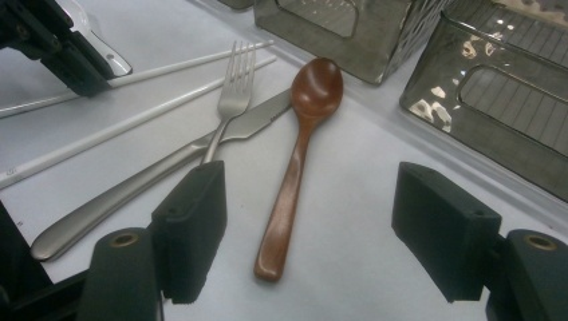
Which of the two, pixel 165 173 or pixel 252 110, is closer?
pixel 165 173

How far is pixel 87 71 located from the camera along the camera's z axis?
0.695 ft

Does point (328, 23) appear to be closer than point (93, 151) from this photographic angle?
No

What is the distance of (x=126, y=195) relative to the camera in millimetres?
179

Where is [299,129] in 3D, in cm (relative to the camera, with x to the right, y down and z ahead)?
(1.1, -2.3, 21.1)

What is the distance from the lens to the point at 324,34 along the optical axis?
25.1cm

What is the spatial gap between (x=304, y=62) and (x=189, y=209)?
0.23m

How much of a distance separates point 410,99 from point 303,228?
133 mm

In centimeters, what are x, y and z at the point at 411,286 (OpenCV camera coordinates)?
(7.1, 7.0, 15.9)

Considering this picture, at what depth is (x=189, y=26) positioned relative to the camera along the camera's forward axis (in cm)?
29.9

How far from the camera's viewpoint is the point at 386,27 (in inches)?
8.35

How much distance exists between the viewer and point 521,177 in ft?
0.66

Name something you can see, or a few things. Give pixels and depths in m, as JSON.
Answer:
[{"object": "wooden spoon", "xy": [299, 154], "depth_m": 0.195}]

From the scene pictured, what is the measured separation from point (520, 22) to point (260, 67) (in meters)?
0.31

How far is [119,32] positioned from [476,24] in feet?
1.25

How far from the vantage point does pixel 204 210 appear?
0.256 ft

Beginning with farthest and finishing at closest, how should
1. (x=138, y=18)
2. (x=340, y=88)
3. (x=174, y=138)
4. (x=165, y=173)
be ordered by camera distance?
1. (x=138, y=18)
2. (x=340, y=88)
3. (x=174, y=138)
4. (x=165, y=173)

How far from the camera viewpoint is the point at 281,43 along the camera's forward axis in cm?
28.8
